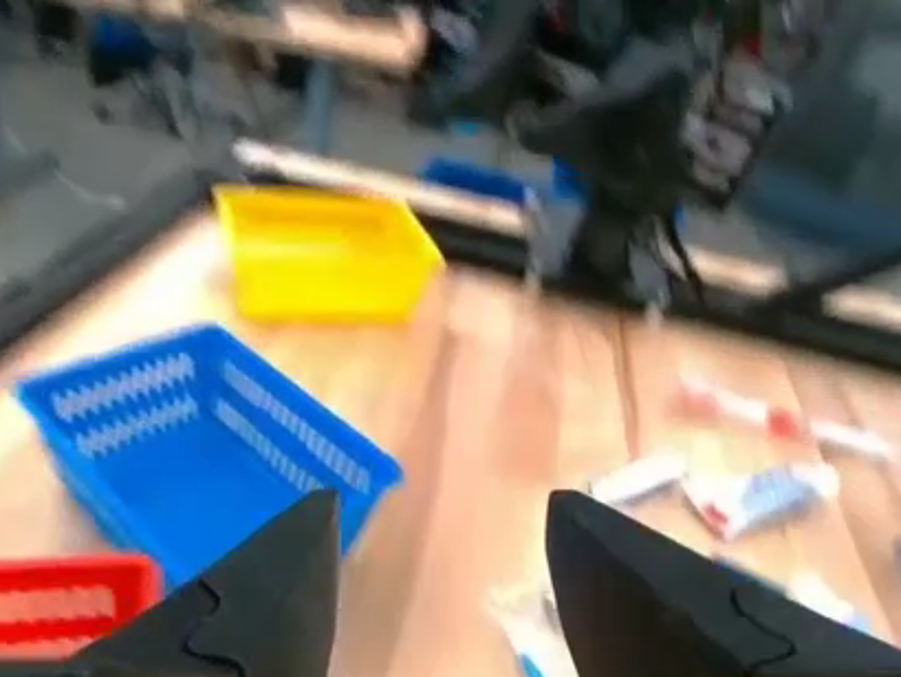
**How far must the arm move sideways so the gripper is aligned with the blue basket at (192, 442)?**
From here, 11.6 cm left.

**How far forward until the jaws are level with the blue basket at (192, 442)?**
Still 26.7 cm.

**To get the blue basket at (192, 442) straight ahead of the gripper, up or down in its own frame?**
It's down.

